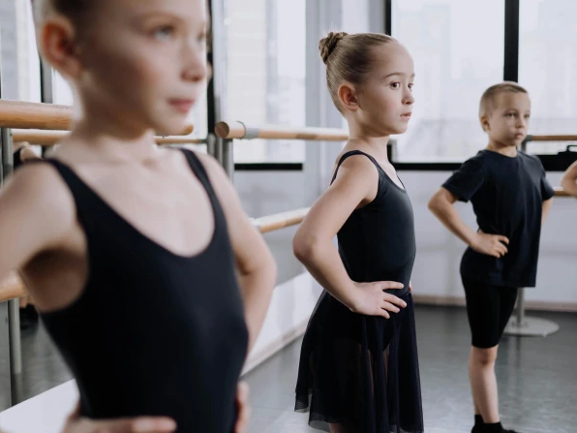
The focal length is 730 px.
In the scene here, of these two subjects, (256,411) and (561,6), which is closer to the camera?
(256,411)

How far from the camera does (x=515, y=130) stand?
81.7 inches

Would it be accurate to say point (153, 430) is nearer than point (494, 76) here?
Yes

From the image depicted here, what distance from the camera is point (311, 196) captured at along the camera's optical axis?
13.3ft

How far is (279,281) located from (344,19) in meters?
1.80

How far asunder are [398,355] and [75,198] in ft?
3.22

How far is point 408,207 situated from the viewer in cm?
140

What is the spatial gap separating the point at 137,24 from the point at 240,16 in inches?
183

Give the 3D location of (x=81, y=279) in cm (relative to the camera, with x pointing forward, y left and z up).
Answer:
(57, 16, -5)

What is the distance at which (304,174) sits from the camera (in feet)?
13.5

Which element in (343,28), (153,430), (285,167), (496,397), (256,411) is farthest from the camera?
(285,167)

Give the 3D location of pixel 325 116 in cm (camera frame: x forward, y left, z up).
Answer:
(406, -21, 56)

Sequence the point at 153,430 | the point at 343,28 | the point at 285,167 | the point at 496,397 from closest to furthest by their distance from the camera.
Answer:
1. the point at 153,430
2. the point at 496,397
3. the point at 343,28
4. the point at 285,167

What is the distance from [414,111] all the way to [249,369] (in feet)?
7.32

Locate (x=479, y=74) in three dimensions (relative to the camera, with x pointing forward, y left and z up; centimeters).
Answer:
(442, -116, 86)

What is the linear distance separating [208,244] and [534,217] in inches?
66.0

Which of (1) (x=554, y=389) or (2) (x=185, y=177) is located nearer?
(2) (x=185, y=177)

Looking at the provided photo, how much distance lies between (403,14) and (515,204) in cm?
280

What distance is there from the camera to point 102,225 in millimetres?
569

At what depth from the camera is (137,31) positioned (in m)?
0.57

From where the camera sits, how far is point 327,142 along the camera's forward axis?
4082mm

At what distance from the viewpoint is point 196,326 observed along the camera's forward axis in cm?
61

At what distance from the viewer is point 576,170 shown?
123 inches
